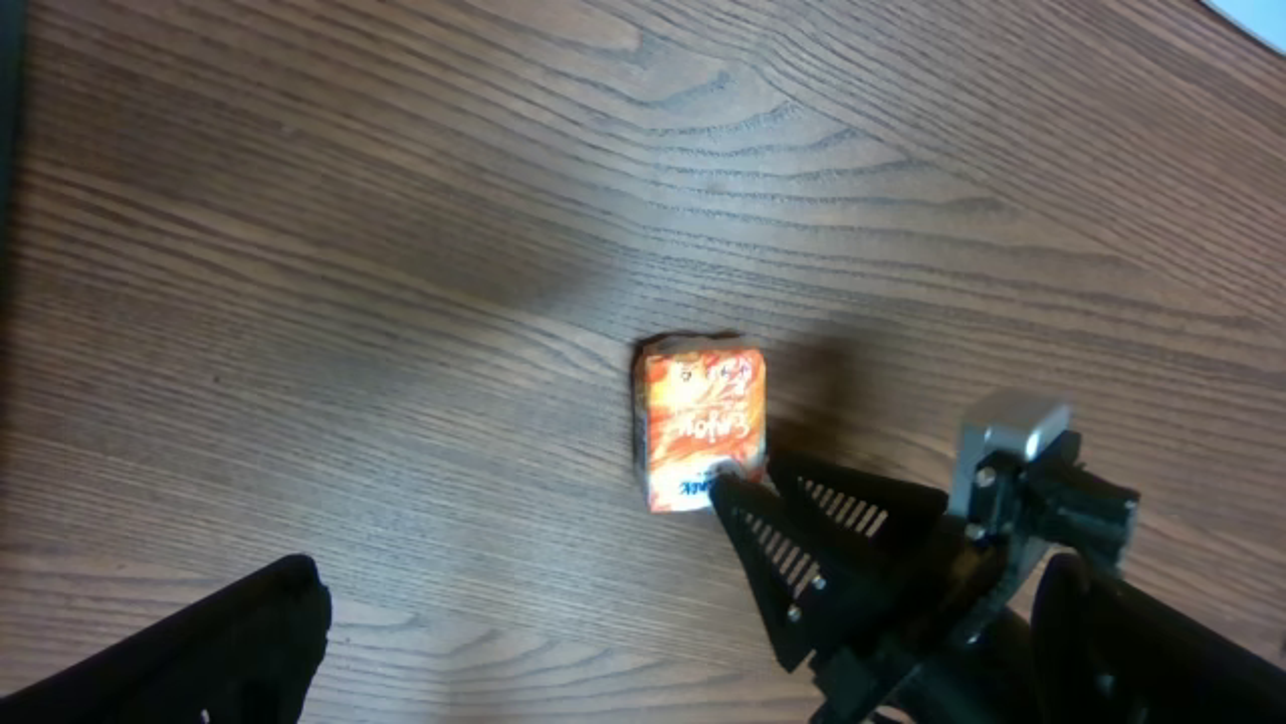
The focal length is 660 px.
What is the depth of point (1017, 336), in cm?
33.0
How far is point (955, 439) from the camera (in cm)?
34.3
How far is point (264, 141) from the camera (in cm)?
24.4
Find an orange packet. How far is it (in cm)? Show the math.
Pixel: (698, 373)
Edge pixels: (699, 336), (699, 507)
Span in pixels = 507 - 336 = 171 px
Real span ~ 7.7 cm
Distance from the camera = focal length * real span / span in pixels = 660 * 7.7 / 171 = 29.7 cm
